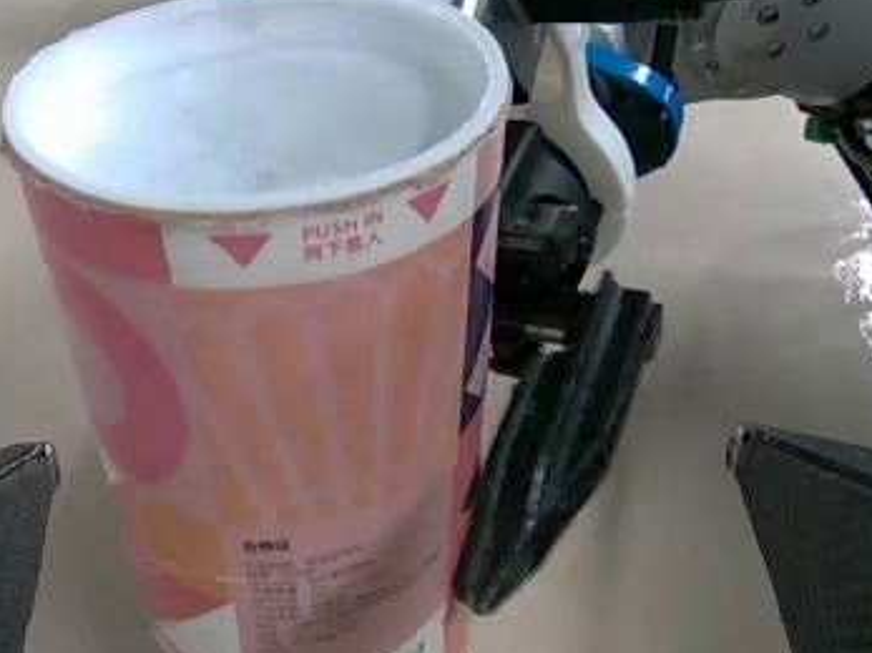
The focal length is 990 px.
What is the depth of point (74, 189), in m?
0.111
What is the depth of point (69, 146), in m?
0.129
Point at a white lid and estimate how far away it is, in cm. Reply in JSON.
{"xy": [239, 101], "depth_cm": 14.6}
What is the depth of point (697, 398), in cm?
29.6
